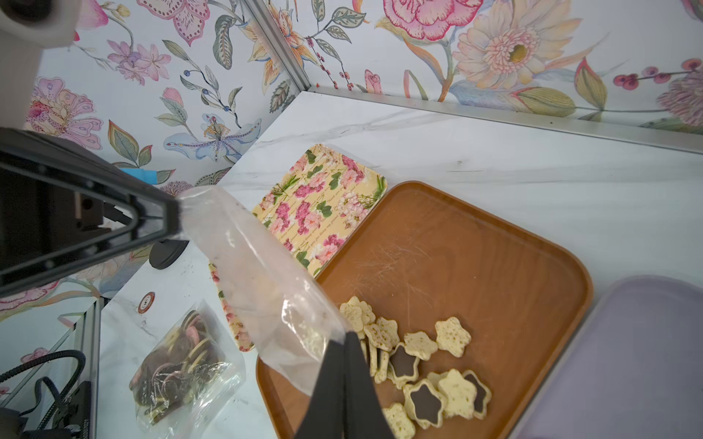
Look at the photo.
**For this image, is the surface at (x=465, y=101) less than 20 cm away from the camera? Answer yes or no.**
no

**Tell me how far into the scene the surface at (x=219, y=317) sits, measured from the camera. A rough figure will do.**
39 cm

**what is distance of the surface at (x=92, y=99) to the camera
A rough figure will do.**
48 cm

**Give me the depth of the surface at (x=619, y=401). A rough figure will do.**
17 cm

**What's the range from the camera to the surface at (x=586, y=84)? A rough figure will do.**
28 cm

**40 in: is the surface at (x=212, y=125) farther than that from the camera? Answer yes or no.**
no

